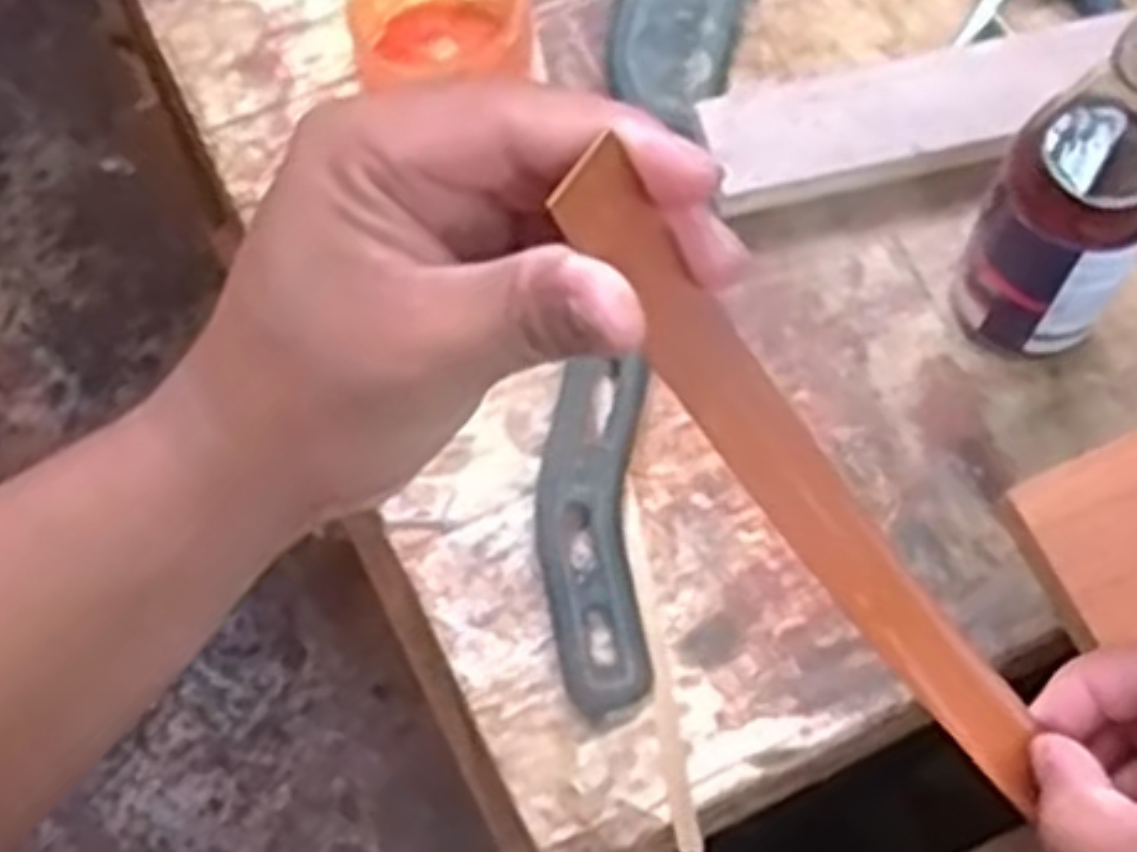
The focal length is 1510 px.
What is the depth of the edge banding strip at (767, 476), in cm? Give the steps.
Opposite edges: (572, 164), (1033, 811)
True size ≈ 18.8 cm
Size in the image = √((1033 − 572)² + (811 − 164)²) = 794 px
Distance from the camera = focal length × true size ÷ size in the image = 1510 × 18.8 ÷ 794 = 35.8 cm
